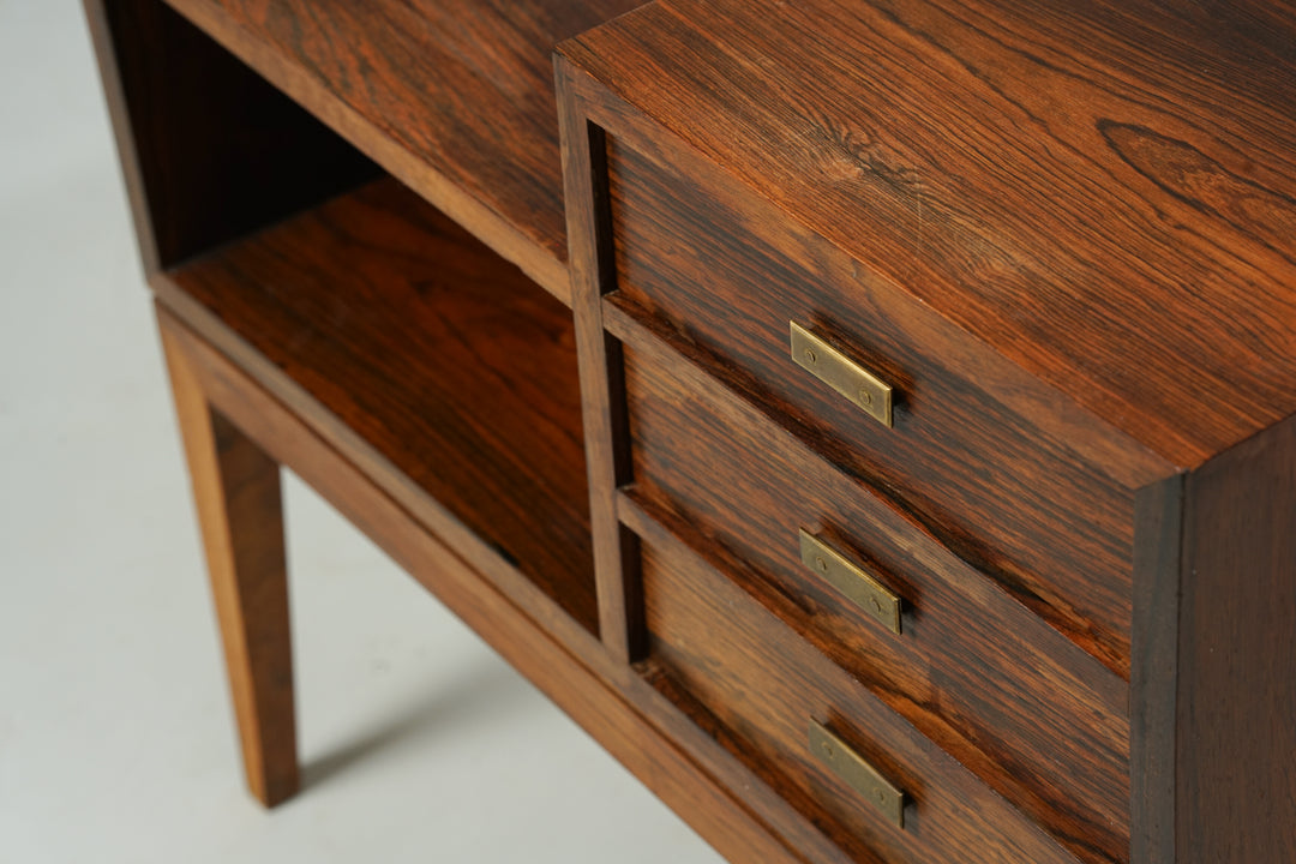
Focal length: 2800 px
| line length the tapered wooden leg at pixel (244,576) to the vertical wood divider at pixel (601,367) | 55.5 cm |
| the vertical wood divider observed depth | 111.5 cm |
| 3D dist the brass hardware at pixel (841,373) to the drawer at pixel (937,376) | 4.1 cm |
